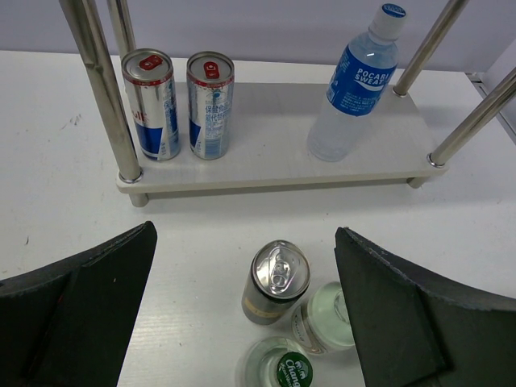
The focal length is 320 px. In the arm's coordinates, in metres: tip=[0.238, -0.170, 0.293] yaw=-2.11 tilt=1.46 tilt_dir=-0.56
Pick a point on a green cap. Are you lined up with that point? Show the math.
Green cap: pixel (294, 372)
Spot straight below the gripper: (210, 333)
Error right in the image ≈ 0.055 m
Error up in the image ≈ -0.050 m
Image right, in the arm's axes = (cos(yaw), sin(yaw)) = (cos(-2.11), sin(-2.11)) = (-0.513, -0.858)
Image up, in the arm's axes = (-sin(yaw), cos(yaw)) = (0.858, -0.513)
Move = error right · image right + error up · image up = 0.055 · (-0.513, -0.858) + (-0.050) · (0.858, -0.513) = (-0.071, -0.022) m
Target = tip + move = (0.238, -0.170) + (-0.071, -0.022) = (0.167, -0.192) m
Distance to move = √((-0.071)² + (-0.022)²) = 0.074 m
Lined up (within 0.02 m)? 0.074 ≥ 0.02, so no
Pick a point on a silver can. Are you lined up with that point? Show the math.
Silver can: pixel (210, 70)
Spot straight below the gripper: (210, 333)
Error right in the image ≈ -0.032 m
Error up in the image ≈ 0.228 m
Image right, in the arm's axes = (cos(yaw), sin(yaw)) = (cos(-2.11), sin(-2.11)) = (-0.513, -0.858)
Image up, in the arm's axes = (-sin(yaw), cos(yaw)) = (0.858, -0.513)
Move = error right · image right + error up · image up = -0.032 · (-0.513, -0.858) + 0.228 · (0.858, -0.513) = (0.212, -0.090) m
Target = tip + move = (0.238, -0.170) + (0.212, -0.090) = (0.450, -0.260) m
Distance to move = √(0.212² + (-0.090)²) = 0.230 m
Lined up (within 0.02 m)? 0.230 ≥ 0.02, so no
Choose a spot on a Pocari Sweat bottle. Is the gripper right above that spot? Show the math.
Pocari Sweat bottle: pixel (368, 62)
Spot straight below the gripper: (210, 333)
Error right in the image ≈ 0.135 m
Error up in the image ≈ 0.242 m
Image right, in the arm's axes = (cos(yaw), sin(yaw)) = (cos(-2.11), sin(-2.11)) = (-0.513, -0.858)
Image up, in the arm's axes = (-sin(yaw), cos(yaw)) = (0.858, -0.513)
Move = error right · image right + error up · image up = 0.135 · (-0.513, -0.858) + 0.242 · (0.858, -0.513) = (0.138, -0.240) m
Target = tip + move = (0.238, -0.170) + (0.138, -0.240) = (0.376, -0.410) m
Distance to move = √(0.138² + (-0.240)²) = 0.277 m
Lined up (within 0.02 m)? 0.277 ≥ 0.02, so no
